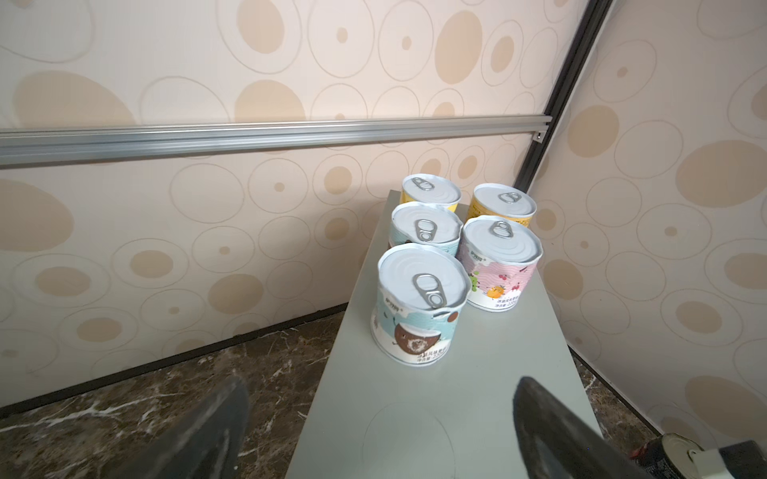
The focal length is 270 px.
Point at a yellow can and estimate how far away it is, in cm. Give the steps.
Pixel: (496, 200)
Opposite edges: (471, 201), (536, 207)
Size in pixels = √((536 − 471)² + (207 − 201)²) = 65 px
Real size ≈ 8.0 cm
Depth = focal length × real size ÷ size in pixels = 270 × 8.0 ÷ 65 = 33.2 cm
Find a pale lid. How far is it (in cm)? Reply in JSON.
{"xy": [501, 240], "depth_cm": 26.6}
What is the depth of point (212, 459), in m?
0.078
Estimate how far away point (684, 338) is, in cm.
53.4
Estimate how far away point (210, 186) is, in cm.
44.1
